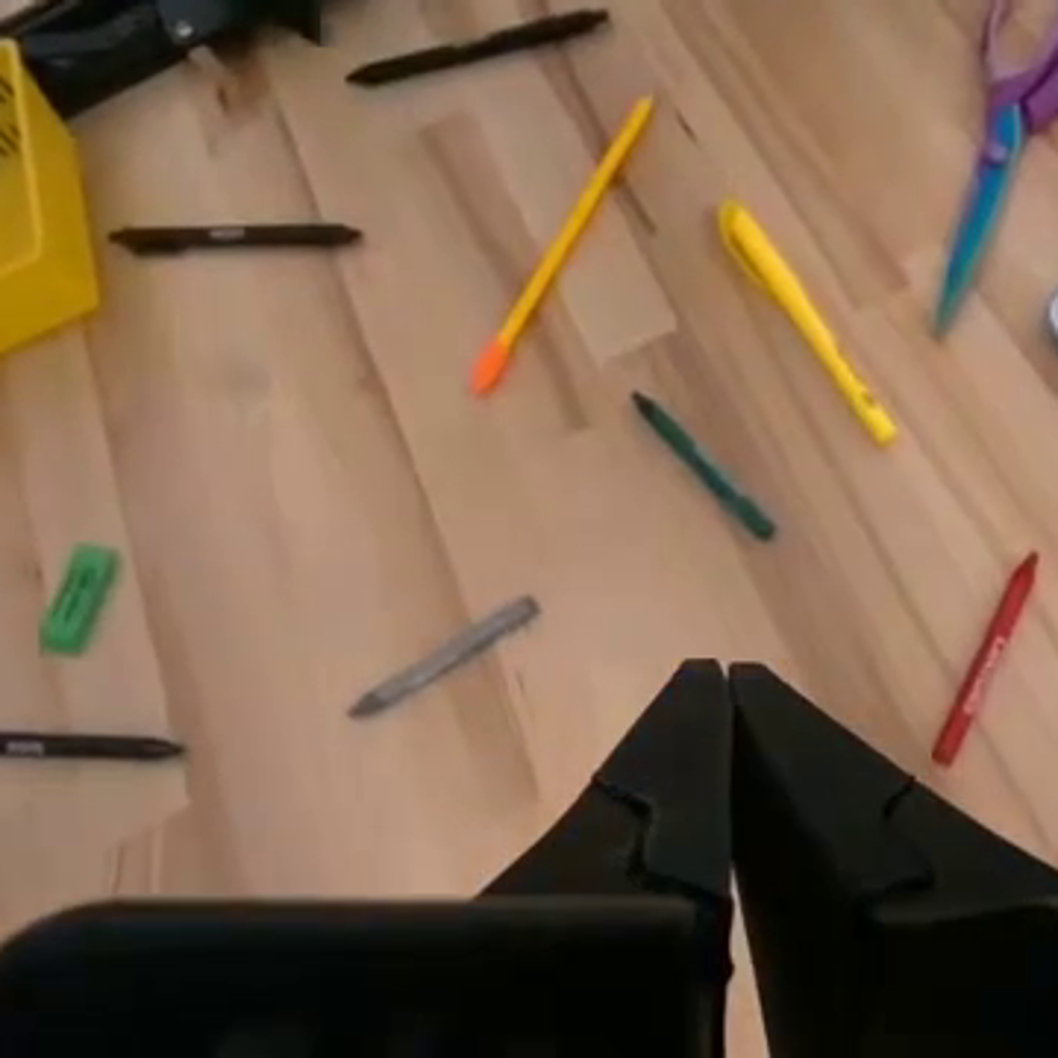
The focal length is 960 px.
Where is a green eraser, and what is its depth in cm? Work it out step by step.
Pixel: (72, 618)
Edges: (57, 651), (100, 548)
Span in pixels = √((100 - 57)² + (651 - 548)²) = 112 px
Actual span ≈ 5.0 cm
Distance = focal length × actual span / span in pixels = 960 × 5.0 / 112 = 42.9 cm
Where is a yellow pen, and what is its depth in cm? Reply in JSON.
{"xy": [750, 248], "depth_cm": 42.2}
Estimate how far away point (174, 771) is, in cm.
40.1
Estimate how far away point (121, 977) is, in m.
0.035
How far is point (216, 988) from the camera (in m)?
0.035
